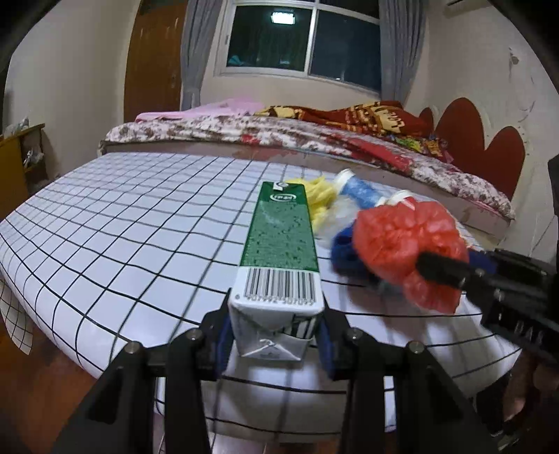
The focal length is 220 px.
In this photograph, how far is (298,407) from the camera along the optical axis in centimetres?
10.9

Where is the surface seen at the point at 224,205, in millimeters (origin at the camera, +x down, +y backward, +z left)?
(-50, -321, 75)

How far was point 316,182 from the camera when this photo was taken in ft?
0.95

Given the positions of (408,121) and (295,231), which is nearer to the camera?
(295,231)

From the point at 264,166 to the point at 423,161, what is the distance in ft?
1.92

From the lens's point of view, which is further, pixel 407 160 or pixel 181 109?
pixel 181 109

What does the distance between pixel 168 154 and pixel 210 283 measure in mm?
511

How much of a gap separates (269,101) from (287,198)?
2007mm

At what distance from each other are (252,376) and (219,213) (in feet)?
0.75

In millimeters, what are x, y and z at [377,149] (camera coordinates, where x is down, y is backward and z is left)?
(-281, -581, -331)

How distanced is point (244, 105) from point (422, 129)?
1.29 meters

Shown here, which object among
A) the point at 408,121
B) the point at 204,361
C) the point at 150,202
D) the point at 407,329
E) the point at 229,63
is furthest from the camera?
the point at 229,63

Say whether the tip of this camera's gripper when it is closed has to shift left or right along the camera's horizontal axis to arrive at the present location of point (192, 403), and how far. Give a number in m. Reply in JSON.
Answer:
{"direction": "left", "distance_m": 0.022}

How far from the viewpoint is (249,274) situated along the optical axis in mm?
92

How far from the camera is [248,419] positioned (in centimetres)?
9.9

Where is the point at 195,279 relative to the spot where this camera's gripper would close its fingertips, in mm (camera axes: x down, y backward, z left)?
(5, -62, 74)

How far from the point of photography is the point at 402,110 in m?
1.22

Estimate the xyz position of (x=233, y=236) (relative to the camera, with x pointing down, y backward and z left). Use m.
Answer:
(-0.002, -0.258, 0.049)

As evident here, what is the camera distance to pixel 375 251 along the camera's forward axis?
5.38 inches

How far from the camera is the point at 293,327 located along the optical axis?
86mm

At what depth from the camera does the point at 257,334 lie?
0.299 ft

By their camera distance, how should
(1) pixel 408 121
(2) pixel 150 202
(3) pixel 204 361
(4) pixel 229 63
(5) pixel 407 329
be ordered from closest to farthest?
(3) pixel 204 361, (5) pixel 407 329, (2) pixel 150 202, (1) pixel 408 121, (4) pixel 229 63

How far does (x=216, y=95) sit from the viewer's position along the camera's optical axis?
1.70m

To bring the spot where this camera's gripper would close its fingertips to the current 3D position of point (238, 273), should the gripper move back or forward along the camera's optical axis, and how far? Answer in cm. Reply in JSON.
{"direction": "back", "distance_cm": 3.9}

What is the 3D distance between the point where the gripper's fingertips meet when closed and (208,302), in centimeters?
7.3

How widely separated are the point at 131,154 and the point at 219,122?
30.1 cm

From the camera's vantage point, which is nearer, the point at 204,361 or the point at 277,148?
the point at 204,361
